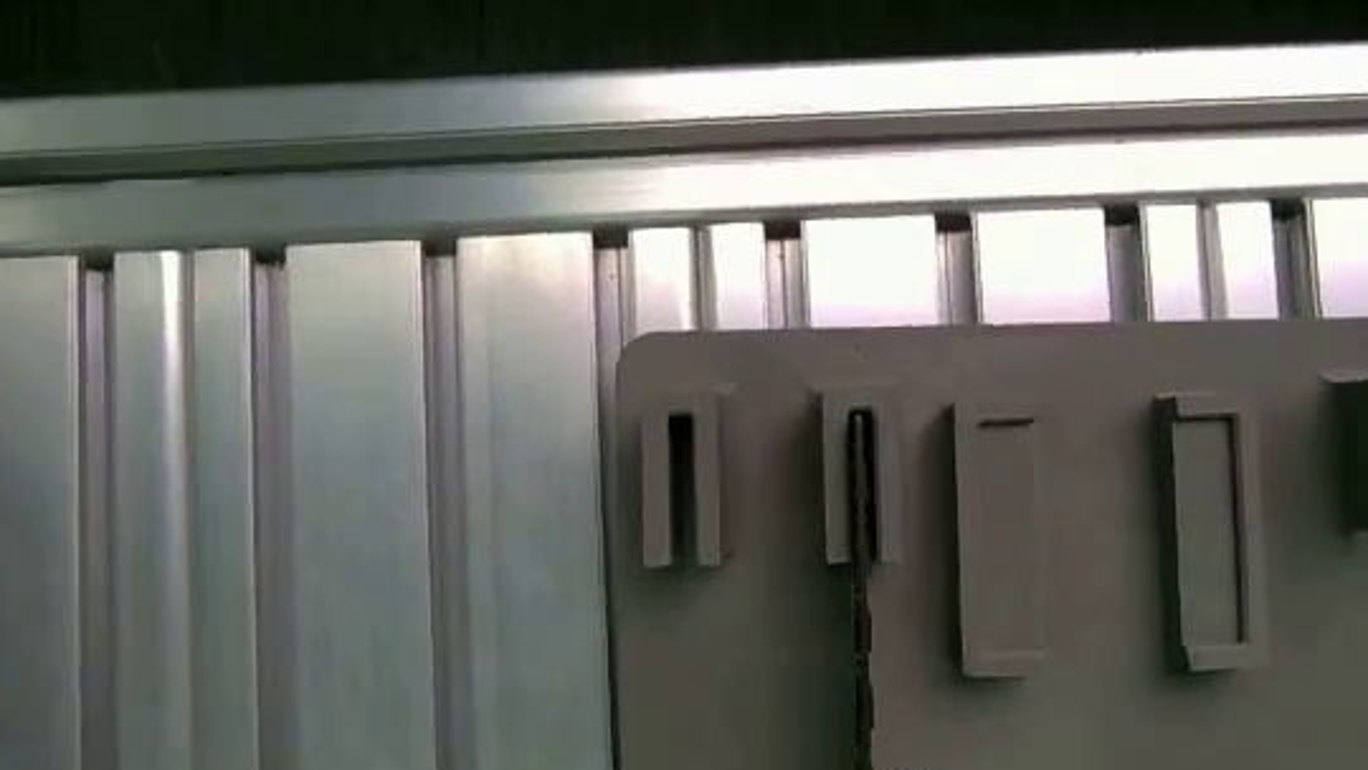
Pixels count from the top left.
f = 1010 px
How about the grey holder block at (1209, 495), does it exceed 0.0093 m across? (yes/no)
yes

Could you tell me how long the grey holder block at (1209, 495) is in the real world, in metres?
0.058

